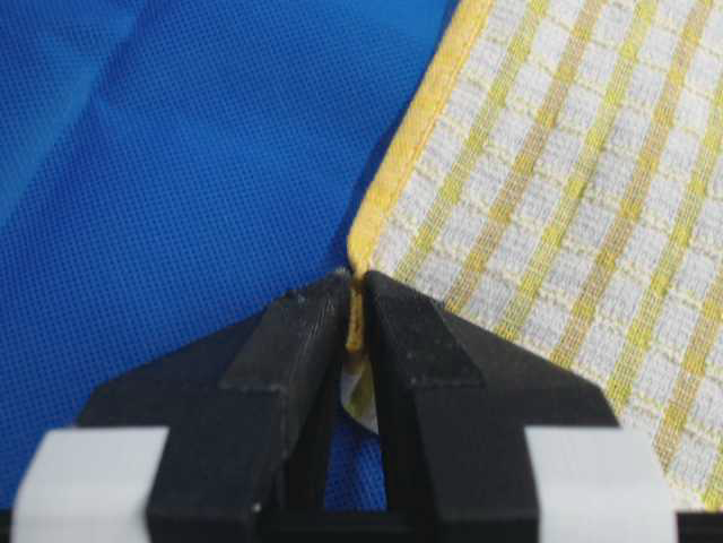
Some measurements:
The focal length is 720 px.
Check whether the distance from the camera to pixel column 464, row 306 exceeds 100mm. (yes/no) yes
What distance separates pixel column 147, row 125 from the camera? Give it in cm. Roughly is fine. 18cm
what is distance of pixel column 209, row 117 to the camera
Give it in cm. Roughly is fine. 18cm
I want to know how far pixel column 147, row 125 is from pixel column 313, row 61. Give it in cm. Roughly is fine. 4cm
